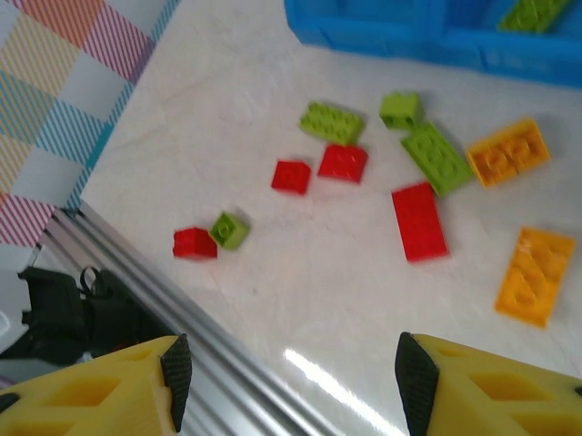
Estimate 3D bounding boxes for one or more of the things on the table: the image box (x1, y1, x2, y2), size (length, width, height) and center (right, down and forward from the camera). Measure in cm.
1. orange toy brick: [467, 118, 550, 187]; [4.9, 2.9, 3.4]; [16.4, -4.6, 27.2] cm
2. red toy brick: [318, 144, 368, 183]; [4.2, 3.4, 1.7]; [5.2, -5.2, 35.1] cm
3. red toy brick: [271, 161, 311, 195]; [3.2, 3.2, 2.3]; [0.3, -4.0, 37.3] cm
4. red toy brick: [173, 227, 217, 261]; [3.2, 3.2, 4.0]; [-10.7, 3.2, 40.7] cm

